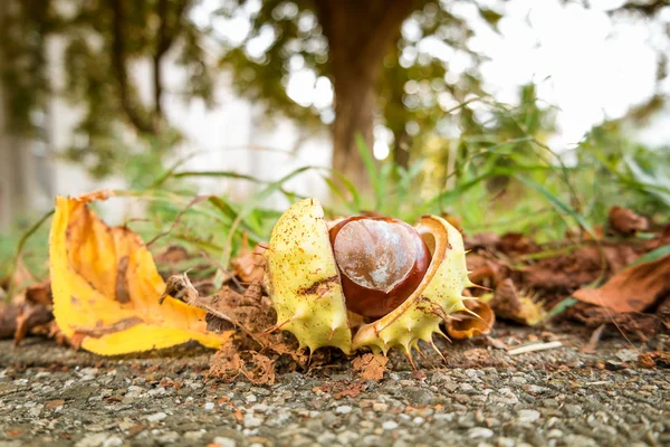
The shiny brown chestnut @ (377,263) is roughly 2.9 centimeters across.
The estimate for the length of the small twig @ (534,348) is 2.0 centimeters.
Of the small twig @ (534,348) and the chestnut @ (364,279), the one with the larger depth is the small twig.
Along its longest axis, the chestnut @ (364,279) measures 6.2 centimeters.
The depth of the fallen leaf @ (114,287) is 27.0 centimeters.
